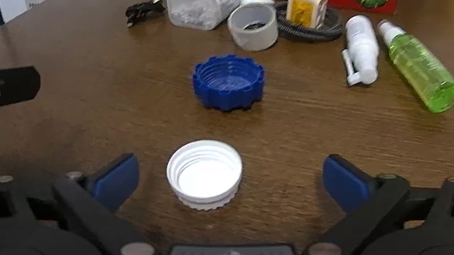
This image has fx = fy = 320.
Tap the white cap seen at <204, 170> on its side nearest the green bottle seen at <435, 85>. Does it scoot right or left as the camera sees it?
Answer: Left
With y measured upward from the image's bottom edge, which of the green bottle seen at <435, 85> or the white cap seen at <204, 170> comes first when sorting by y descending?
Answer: The green bottle
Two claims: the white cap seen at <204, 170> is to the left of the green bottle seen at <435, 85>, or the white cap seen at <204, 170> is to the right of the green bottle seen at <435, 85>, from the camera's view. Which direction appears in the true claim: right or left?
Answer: Left
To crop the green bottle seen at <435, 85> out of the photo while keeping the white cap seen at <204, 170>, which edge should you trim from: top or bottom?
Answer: Top
